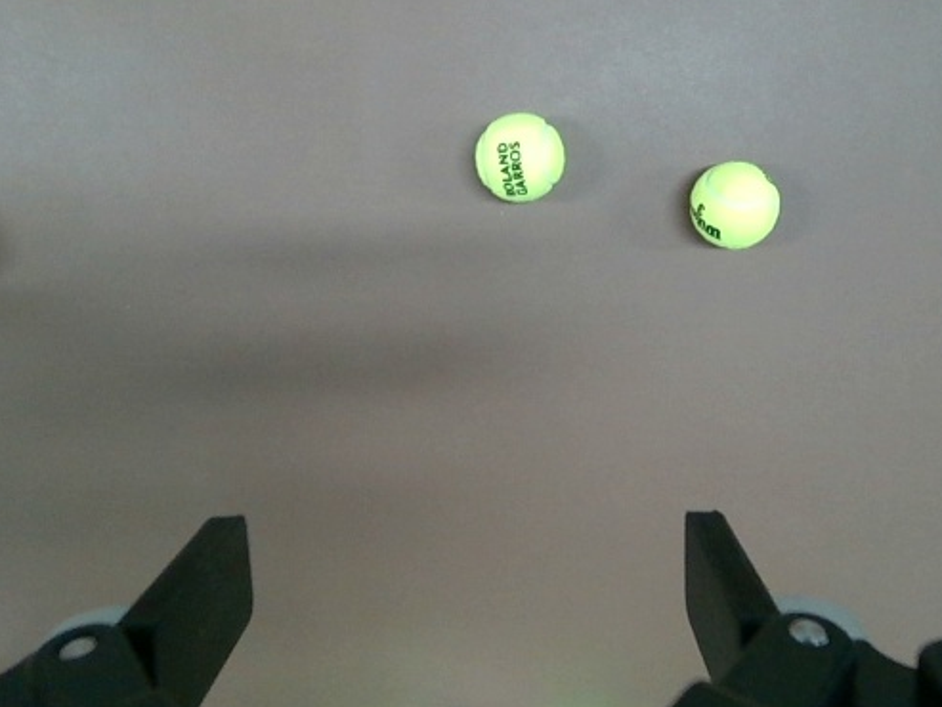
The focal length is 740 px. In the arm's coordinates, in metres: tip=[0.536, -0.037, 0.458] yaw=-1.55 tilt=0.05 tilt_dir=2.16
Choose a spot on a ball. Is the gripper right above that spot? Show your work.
Ball: at (518, 157)
Where the gripper would land: (523, 248)
Offset right in the picture ≈ 0.000 m
Offset up in the picture ≈ 0.076 m
Picture right, in the arm's axes = (cos(yaw), sin(yaw)) = (cos(-1.55), sin(-1.55)) = (0.021, -1.000)
Picture up, in the arm's axes = (-sin(yaw), cos(yaw)) = (1.000, 0.021)
Move = offset right × picture right + offset up × picture up = 0.000 × (0.021, -1.000) + 0.076 × (1.000, 0.021) = (0.076, 0.002) m
Target = tip + move = (0.536, -0.037) + (0.076, 0.002) = (0.612, -0.035) m
Length of the move = √(0.076² + 0.002²) = 0.076 m
Lined up (within 0.02 m)? 0.076 ≥ 0.02, so no
